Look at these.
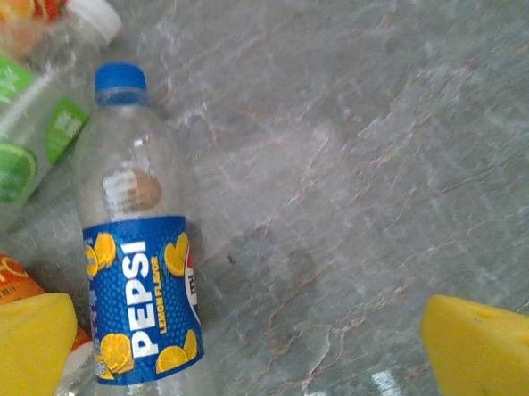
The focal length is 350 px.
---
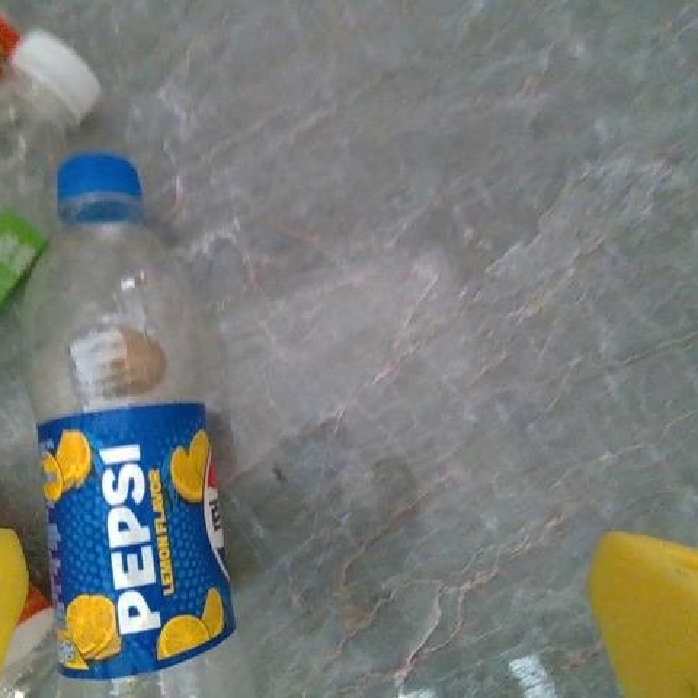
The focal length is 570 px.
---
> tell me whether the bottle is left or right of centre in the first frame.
left
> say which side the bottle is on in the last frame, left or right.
left
